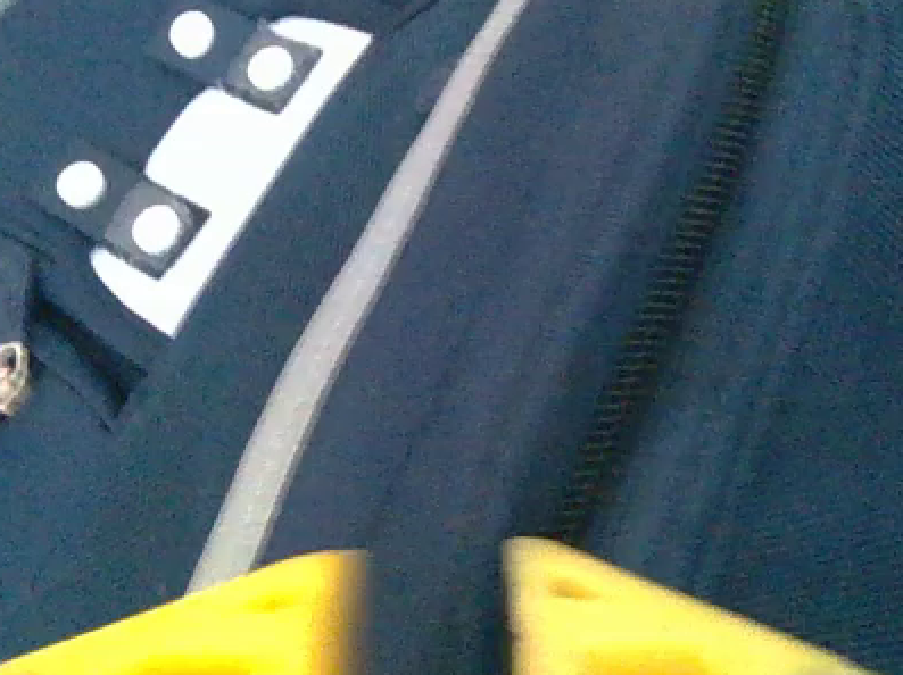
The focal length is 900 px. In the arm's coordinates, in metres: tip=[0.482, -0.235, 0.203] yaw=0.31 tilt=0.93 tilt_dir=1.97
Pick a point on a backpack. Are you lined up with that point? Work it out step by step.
Backpack: pixel (649, 214)
Spot straight below the gripper: (421, 592)
Error right in the image ≈ 0.029 m
Error up in the image ≈ 0.044 m
Image right, in the arm's axes = (cos(yaw), sin(yaw)) = (cos(0.31), sin(0.31)) = (0.952, 0.305)
Image up, in the arm's axes = (-sin(yaw), cos(yaw)) = (-0.305, 0.952)
Move = error right × image right + error up × image up = 0.029 × (0.952, 0.305) + 0.044 × (-0.305, 0.952) = (0.014, 0.051) m
New position = tip + move = (0.482, -0.235) + (0.014, 0.051) = (0.496, -0.184) m
Distance to move = √(0.014² + 0.051²) = 0.053 m
Lined up (within 0.02 m)? 0.053 ≥ 0.02, so no
